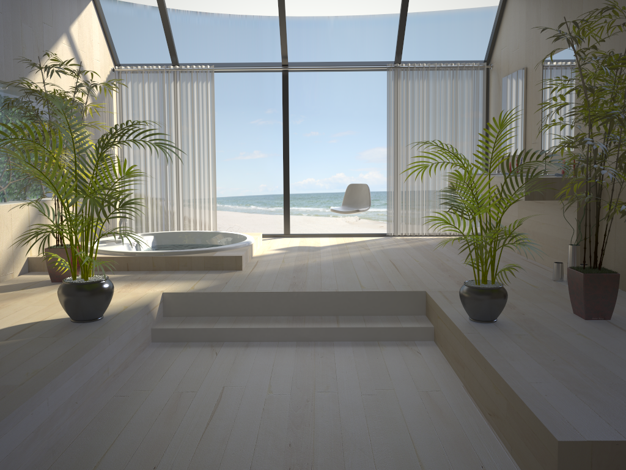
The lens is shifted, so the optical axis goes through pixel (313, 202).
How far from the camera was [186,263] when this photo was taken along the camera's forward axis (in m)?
4.57

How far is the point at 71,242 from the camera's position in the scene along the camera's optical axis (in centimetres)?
304

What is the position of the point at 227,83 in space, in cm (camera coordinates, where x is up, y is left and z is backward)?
(361, 261, -1645)

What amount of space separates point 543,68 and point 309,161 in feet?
39.9

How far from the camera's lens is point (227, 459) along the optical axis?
209 centimetres

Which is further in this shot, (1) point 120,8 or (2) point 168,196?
(1) point 120,8

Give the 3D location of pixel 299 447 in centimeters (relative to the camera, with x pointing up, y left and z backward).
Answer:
(-98, 6, -218)

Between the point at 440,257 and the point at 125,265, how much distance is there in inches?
113

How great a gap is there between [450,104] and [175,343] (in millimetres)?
4465

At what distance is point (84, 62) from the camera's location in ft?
18.8

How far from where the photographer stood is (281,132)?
1685 cm

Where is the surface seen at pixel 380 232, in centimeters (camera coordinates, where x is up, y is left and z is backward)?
(-93, -211, -1692)

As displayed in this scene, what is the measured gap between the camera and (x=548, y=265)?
462cm

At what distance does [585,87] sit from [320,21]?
1471cm

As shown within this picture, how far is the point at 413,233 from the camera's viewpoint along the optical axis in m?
6.61

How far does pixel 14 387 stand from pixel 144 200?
466 cm

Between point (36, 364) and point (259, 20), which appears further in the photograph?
point (259, 20)

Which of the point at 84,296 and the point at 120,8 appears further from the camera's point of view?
the point at 120,8

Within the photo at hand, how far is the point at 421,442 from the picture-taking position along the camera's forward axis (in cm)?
221

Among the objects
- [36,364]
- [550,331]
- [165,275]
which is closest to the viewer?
[36,364]

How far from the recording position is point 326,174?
17.0m

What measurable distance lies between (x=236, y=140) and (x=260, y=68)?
33.7 feet

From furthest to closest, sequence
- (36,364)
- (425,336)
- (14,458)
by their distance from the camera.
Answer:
1. (425,336)
2. (36,364)
3. (14,458)
